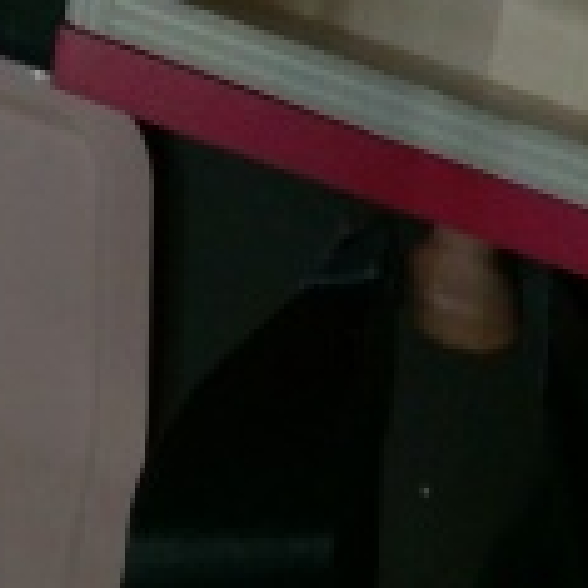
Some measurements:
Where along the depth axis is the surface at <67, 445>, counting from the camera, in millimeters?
227 mm
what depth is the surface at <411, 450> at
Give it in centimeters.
21.1 cm
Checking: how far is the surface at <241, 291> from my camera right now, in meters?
0.210 m
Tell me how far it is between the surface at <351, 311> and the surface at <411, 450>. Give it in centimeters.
10.8 cm
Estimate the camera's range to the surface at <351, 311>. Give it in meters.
0.109 m
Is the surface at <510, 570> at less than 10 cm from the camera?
no
